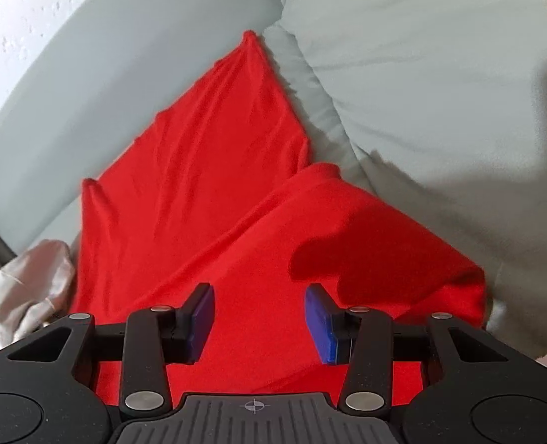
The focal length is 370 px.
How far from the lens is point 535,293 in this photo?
0.156 meters

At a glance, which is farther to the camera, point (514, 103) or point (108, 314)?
point (108, 314)

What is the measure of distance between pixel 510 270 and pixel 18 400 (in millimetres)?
214

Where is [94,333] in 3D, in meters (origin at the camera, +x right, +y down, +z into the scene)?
(-0.046, 0.029, 0.084)

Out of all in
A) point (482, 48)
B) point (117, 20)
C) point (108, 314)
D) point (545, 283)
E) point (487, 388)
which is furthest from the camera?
point (117, 20)

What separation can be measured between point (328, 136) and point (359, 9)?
0.134 metres

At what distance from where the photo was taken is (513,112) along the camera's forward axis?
17.7cm

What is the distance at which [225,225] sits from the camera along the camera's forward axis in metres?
0.332

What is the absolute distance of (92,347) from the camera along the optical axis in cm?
8.0

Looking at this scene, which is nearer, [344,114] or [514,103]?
[514,103]

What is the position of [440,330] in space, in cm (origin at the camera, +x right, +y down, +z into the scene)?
(4.2, 2.7, 8.4)

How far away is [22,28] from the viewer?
586 mm

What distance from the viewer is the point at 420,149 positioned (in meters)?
0.243

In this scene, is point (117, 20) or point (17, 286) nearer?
point (17, 286)

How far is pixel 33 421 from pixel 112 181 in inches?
22.90

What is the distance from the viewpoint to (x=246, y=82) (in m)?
0.463

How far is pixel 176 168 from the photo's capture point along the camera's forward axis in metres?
0.452

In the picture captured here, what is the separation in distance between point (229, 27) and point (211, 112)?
193mm

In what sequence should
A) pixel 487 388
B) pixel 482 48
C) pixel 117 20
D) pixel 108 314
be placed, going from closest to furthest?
1. pixel 487 388
2. pixel 482 48
3. pixel 108 314
4. pixel 117 20

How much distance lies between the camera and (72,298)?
460 millimetres

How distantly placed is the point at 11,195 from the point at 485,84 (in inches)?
36.63

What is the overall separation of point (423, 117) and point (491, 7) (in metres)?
0.097

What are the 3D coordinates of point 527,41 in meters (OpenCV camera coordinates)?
(0.153, -0.106, 0.164)
